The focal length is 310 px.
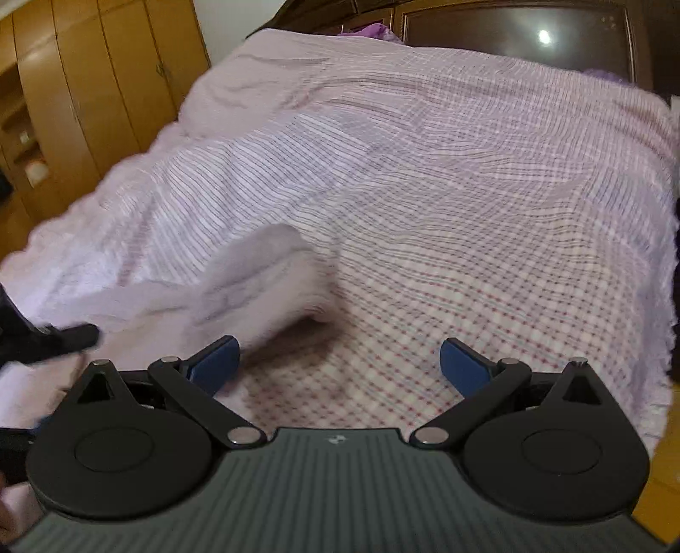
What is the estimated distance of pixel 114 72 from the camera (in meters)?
1.952

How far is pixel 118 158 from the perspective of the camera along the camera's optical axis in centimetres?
232.4

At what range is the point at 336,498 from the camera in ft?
0.154

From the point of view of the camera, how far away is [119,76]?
2.004 meters

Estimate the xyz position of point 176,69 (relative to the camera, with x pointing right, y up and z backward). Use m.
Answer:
(-1.599, 2.063, -2.329)

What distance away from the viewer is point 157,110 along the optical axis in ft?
7.828

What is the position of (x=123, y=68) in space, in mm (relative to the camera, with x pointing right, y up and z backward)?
(-2033, 1995, -1997)

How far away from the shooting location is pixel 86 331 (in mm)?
174

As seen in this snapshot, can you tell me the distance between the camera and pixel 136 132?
91.99 inches

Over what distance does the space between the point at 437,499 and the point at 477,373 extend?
0.066m

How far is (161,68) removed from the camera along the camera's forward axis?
2.234m
